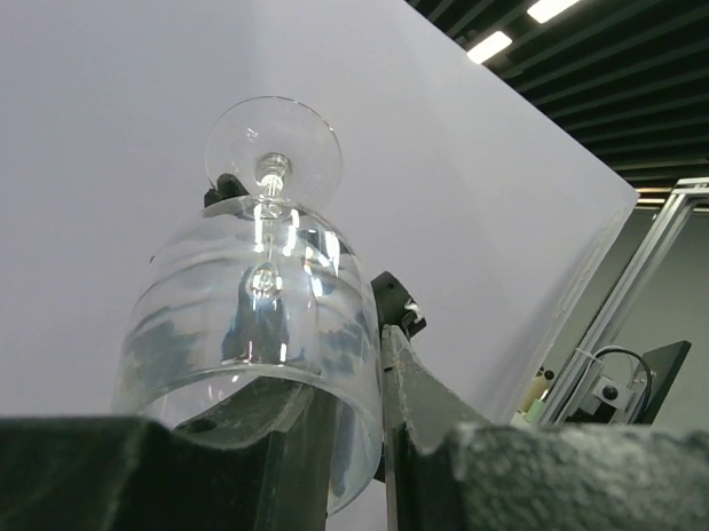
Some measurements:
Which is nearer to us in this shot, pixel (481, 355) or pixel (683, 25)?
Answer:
pixel (481, 355)
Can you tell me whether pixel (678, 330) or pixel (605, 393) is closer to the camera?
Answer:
pixel (605, 393)
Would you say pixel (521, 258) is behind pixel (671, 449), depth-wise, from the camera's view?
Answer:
Yes.
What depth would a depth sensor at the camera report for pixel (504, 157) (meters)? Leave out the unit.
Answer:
0.828
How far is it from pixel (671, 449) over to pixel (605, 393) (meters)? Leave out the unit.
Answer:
0.874
